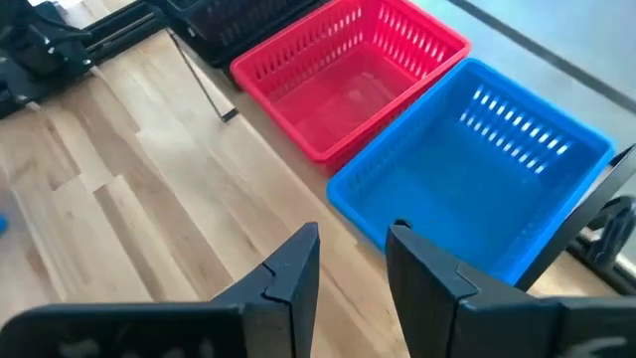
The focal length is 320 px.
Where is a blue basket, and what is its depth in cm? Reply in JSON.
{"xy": [477, 170], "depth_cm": 26.8}
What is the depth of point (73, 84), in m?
0.532
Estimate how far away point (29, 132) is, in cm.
49.4
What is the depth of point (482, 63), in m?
0.240
